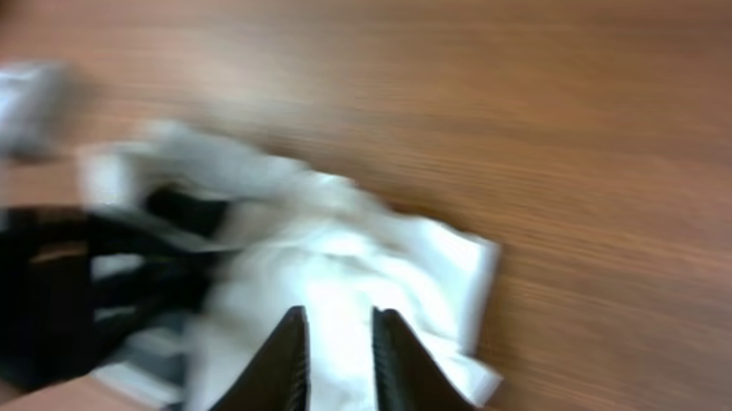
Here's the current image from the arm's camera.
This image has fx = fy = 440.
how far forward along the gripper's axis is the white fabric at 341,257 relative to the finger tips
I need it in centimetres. About 12.2 centimetres
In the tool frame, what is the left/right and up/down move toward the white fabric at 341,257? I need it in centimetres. Left 0.5 centimetres and down 7.1 centimetres
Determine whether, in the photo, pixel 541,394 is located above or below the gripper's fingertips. Below
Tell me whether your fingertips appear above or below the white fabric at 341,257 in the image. Below
